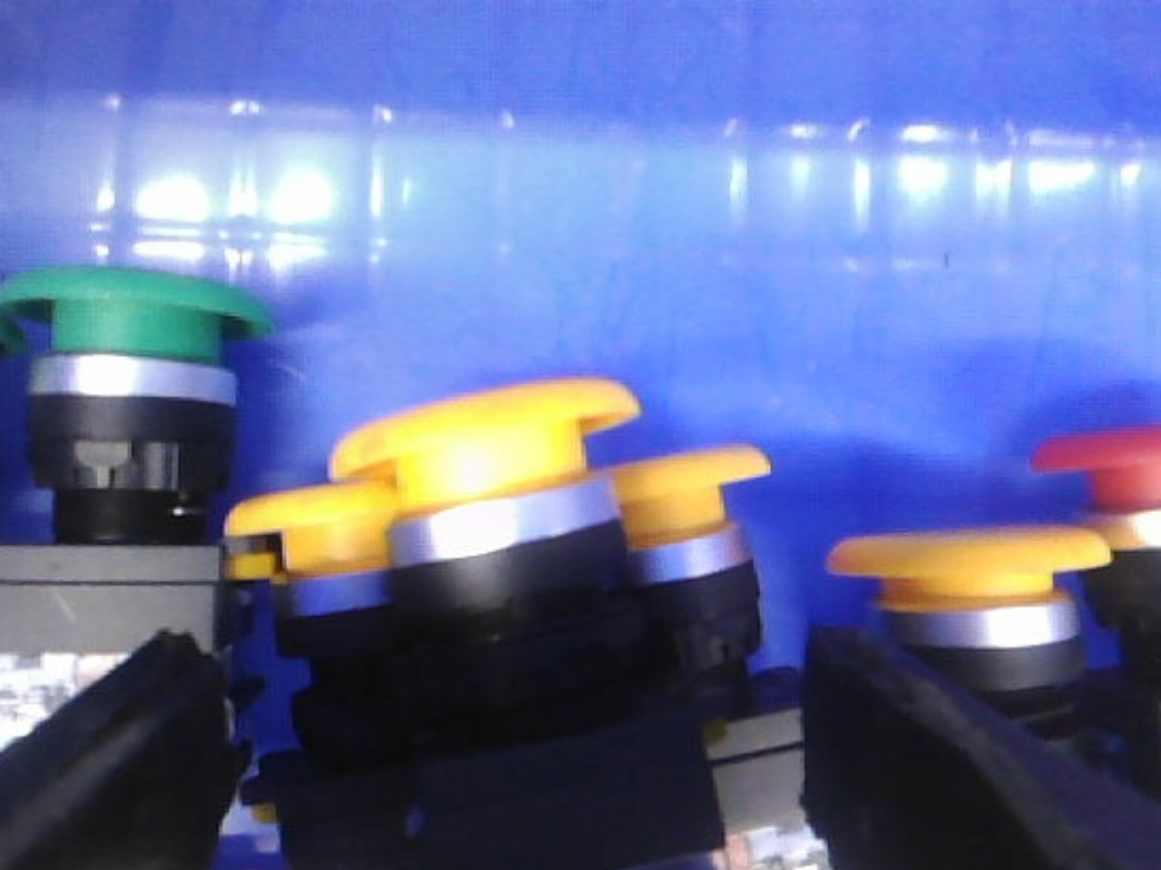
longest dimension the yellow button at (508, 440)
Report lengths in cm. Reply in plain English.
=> The length of the yellow button at (508, 440) is about 3.8 cm.
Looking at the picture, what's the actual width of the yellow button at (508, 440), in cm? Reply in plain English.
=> A gripper closing on the yellow button at (508, 440) needs an opening of about 1.2 cm.
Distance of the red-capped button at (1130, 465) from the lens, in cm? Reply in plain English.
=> Looking through the camera, the red-capped button at (1130, 465) is about 15.2 cm away.
